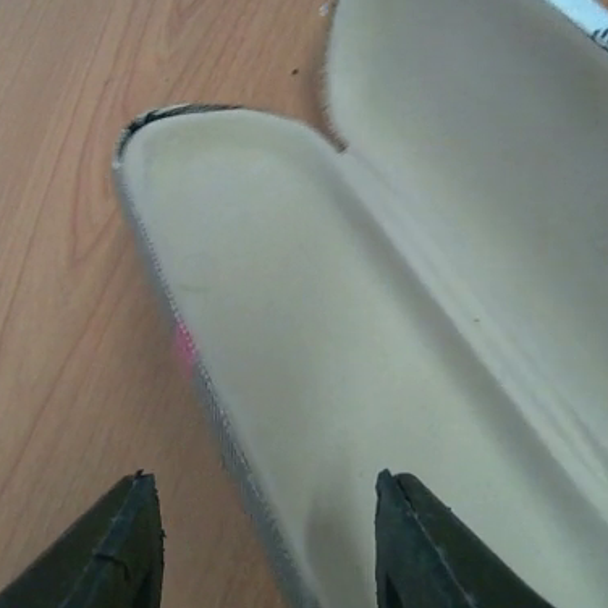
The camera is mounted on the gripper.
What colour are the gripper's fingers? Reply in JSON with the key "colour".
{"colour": "black"}
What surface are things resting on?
A wood-grain tabletop
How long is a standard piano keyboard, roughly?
About 1.2 metres
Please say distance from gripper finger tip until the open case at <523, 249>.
It's 7.6 cm.
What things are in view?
An open case, two dark gripper fingers, a wood-grain surface
